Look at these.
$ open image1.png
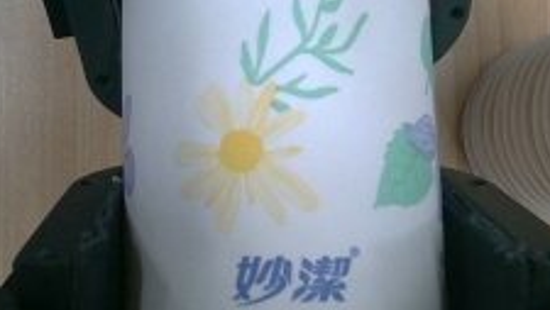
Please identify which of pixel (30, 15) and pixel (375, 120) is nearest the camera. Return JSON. {"result": "pixel (375, 120)"}
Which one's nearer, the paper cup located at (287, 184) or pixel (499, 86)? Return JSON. {"result": "paper cup located at (287, 184)"}
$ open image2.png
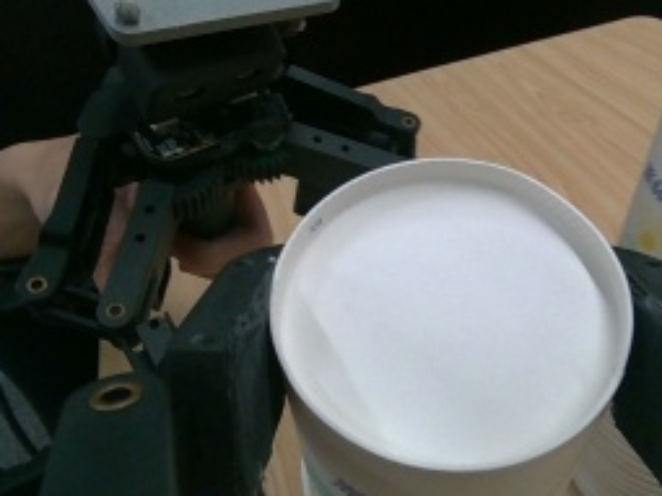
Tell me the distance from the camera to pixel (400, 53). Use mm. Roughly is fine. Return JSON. {"result_mm": 1294}
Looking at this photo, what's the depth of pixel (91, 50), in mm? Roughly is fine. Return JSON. {"result_mm": 1056}
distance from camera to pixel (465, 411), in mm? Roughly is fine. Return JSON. {"result_mm": 72}
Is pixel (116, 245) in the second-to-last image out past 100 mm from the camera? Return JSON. {"result": false}
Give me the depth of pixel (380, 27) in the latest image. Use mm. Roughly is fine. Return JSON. {"result_mm": 1243}
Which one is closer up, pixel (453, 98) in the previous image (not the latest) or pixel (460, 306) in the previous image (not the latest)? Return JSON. {"result": "pixel (460, 306) in the previous image (not the latest)"}
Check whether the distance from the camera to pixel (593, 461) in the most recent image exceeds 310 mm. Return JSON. {"result": false}
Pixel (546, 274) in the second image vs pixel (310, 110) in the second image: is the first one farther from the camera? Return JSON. {"result": false}
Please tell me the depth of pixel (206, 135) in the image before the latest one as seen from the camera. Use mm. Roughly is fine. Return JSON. {"result_mm": 73}
